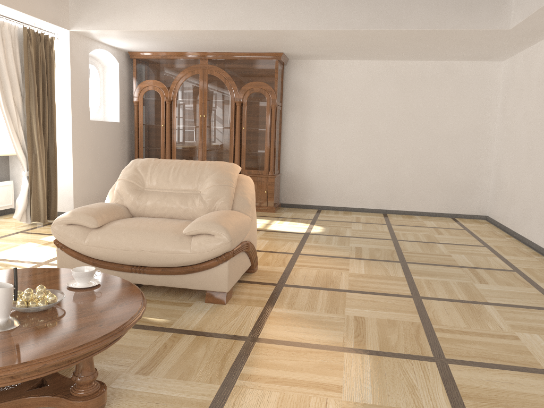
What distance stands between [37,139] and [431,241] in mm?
4596

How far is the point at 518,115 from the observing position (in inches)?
234

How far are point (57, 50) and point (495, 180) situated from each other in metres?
6.11

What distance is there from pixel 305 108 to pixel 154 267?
4.74 metres

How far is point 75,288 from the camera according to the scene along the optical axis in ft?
7.09

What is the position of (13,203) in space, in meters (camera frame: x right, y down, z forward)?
(-3.33, -0.01, 6.05)

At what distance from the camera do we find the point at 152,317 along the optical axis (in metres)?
2.86

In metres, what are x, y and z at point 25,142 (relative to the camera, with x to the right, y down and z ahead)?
(-2.77, -0.69, 5.29)

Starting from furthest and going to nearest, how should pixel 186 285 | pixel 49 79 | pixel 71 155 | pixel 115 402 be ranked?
pixel 71 155, pixel 49 79, pixel 186 285, pixel 115 402

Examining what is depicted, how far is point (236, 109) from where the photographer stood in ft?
22.7

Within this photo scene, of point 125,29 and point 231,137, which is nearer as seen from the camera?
point 125,29

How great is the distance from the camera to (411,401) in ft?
6.68

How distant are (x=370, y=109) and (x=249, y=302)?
15.7ft

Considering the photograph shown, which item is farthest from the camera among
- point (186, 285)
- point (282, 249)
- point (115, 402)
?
point (282, 249)

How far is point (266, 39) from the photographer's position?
582cm

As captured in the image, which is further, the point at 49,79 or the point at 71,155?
the point at 71,155

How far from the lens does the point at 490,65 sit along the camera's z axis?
6.77m

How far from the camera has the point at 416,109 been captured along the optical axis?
703cm

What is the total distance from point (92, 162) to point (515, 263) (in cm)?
524

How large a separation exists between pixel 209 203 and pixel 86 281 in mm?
1493

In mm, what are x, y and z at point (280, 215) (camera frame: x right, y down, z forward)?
(126, 164, 6770)

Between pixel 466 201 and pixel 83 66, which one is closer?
pixel 83 66

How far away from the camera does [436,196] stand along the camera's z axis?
715cm
